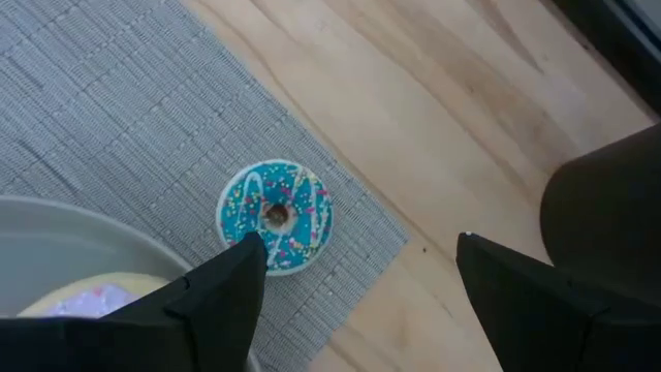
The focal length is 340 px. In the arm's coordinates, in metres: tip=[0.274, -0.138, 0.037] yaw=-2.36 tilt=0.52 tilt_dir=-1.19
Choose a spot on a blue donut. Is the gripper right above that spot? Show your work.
Blue donut: at (274, 203)
Spot straight below the gripper: (329, 239)
Error right in the image ≈ -0.028 m
Error up in the image ≈ 0.016 m
Image right, in the arm's axes = (cos(yaw), sin(yaw)) = (cos(-2.36), sin(-2.36)) = (-0.710, -0.704)
Image up, in the arm's axes = (-sin(yaw), cos(yaw)) = (0.704, -0.710)
Move = error right · image right + error up · image up = -0.028 · (-0.710, -0.704) + 0.016 · (0.704, -0.710) = (0.031, 0.008) m
New position = tip + move = (0.274, -0.138) + (0.031, 0.008) = (0.305, -0.130) m
Distance to move = √(0.031² + 0.008²) = 0.032 m
Lined up (within 0.02 m)? 0.032 ≥ 0.02, so no
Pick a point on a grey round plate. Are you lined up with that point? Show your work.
Grey round plate: at (65, 244)
Spot straight below the gripper: (329, 239)
Error right in the image ≈ -0.105 m
Error up in the image ≈ -0.001 m
Image right, in the arm's axes = (cos(yaw), sin(yaw)) = (cos(-2.36), sin(-2.36)) = (-0.710, -0.704)
Image up, in the arm's axes = (-sin(yaw), cos(yaw)) = (0.704, -0.710)
Move = error right · image right + error up · image up = -0.105 · (-0.710, -0.704) + (-0.001) · (0.704, -0.710) = (0.074, 0.075) m
New position = tip + move = (0.274, -0.138) + (0.074, 0.075) = (0.348, -0.063) m
Distance to move = √(0.074² + 0.075²) = 0.105 m
Lined up (within 0.02 m)? 0.105 ≥ 0.02, so no
